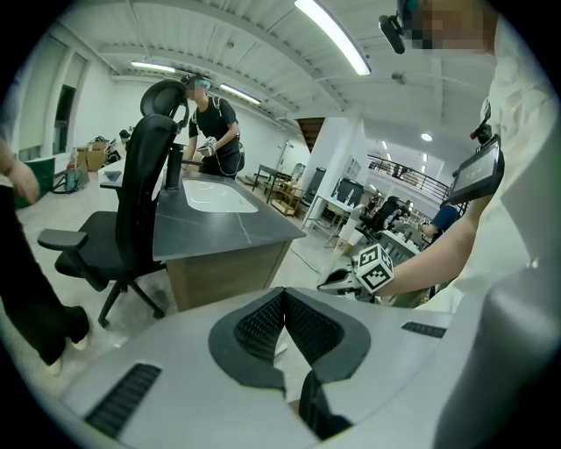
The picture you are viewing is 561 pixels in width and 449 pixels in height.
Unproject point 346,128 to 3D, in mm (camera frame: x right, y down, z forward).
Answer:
(1319, -1927, 2194)

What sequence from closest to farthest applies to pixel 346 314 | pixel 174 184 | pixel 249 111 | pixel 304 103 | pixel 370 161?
pixel 346 314
pixel 174 184
pixel 304 103
pixel 249 111
pixel 370 161

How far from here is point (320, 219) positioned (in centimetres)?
276.3

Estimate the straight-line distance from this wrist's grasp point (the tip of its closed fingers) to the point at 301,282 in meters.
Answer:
1.334

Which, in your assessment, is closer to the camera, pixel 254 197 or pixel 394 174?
pixel 254 197

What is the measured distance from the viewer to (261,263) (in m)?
0.517

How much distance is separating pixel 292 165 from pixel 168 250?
520.8 cm

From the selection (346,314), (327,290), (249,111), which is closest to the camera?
(346,314)

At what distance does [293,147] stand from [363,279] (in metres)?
5.379

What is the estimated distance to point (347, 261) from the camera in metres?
2.021

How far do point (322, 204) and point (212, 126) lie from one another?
7.383 feet

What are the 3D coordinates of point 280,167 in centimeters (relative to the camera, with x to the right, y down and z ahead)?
(-6.1, -217.0, 495.7)

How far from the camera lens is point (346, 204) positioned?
234.3 centimetres

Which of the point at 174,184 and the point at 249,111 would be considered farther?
the point at 249,111

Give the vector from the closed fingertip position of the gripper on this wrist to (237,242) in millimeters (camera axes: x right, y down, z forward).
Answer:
(-118, -5, 213)

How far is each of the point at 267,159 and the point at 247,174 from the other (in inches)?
38.85

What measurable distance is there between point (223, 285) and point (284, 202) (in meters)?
2.992

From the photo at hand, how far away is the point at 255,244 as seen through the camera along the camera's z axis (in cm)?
34.8

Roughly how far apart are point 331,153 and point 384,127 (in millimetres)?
1408

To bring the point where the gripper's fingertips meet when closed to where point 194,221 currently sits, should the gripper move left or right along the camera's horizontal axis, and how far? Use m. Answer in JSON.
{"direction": "left", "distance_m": 0.246}

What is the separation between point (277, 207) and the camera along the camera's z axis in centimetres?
306.5

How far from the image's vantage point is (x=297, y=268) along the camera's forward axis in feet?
4.844

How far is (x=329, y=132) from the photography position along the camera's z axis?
285.8cm

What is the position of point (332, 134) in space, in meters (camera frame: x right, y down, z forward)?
(1.275, -2.223, 2.836)

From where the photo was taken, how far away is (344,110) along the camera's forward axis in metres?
2.245

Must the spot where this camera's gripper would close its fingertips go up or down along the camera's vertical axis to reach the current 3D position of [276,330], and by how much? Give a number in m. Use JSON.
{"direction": "down", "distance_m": 0.026}

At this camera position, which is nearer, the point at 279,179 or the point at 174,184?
the point at 174,184
